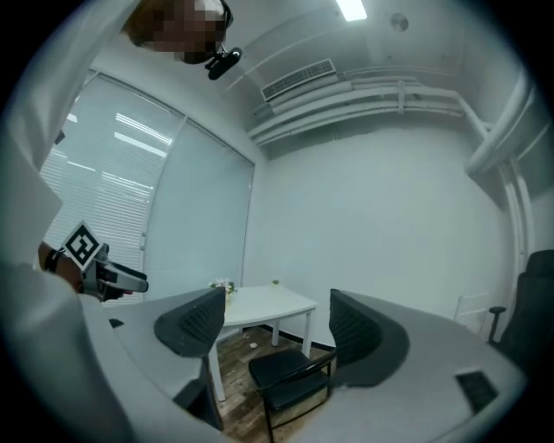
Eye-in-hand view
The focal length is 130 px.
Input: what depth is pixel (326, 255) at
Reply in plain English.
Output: It's about 134.3cm away.
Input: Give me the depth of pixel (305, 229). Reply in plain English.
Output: It's 153.1cm away.
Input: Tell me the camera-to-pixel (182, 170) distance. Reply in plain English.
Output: About 101.0cm.
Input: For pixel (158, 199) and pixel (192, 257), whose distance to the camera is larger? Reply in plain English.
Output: pixel (192, 257)
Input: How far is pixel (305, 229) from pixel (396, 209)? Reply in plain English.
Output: They're about 101.2cm apart.
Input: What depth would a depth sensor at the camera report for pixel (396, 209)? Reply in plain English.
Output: It's roughly 103.1cm from the lens.
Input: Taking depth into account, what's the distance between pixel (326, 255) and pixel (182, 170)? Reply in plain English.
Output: Straight line: 168.4cm.
